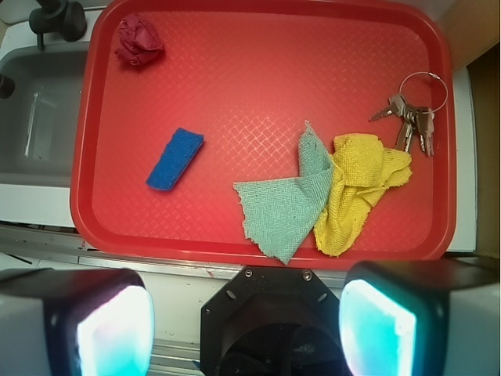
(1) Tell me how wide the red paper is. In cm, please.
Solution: approximately 5.0 cm
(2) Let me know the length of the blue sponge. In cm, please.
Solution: approximately 6.9 cm
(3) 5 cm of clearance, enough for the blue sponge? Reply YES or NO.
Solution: YES
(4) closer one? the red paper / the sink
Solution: the red paper
